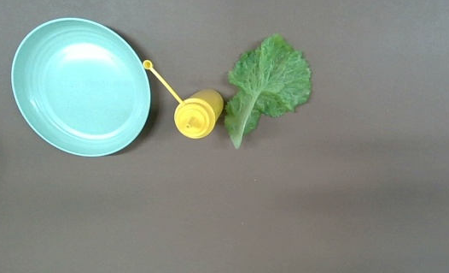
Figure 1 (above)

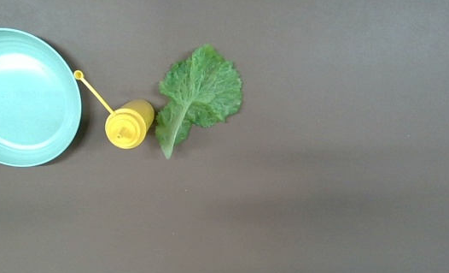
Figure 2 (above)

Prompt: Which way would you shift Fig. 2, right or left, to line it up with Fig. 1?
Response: right

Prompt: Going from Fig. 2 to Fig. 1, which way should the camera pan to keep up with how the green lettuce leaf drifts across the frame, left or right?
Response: right

